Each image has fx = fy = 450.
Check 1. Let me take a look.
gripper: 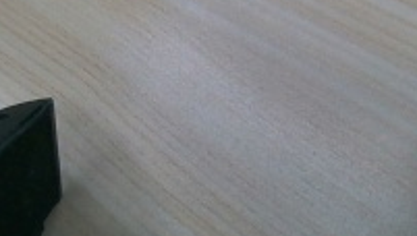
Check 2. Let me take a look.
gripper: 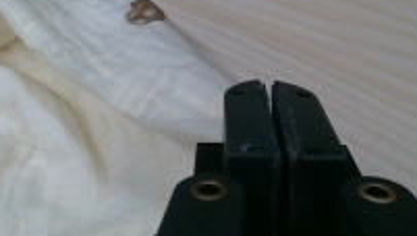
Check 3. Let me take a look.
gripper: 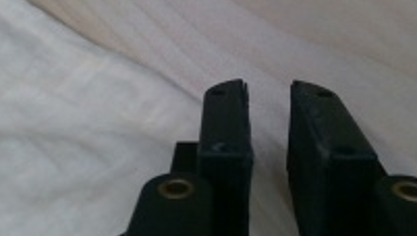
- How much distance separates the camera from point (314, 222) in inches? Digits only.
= 3.1
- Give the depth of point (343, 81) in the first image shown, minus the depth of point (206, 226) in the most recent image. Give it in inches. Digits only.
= 1.9
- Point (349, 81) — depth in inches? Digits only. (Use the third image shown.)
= 5.0
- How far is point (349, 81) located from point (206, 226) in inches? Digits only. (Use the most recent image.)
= 3.2
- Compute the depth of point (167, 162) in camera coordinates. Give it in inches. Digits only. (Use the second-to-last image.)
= 7.2
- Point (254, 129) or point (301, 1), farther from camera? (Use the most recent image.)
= point (301, 1)
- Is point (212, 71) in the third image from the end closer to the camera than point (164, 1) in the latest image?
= Yes
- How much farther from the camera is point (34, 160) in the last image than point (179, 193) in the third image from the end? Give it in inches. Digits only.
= 0.8
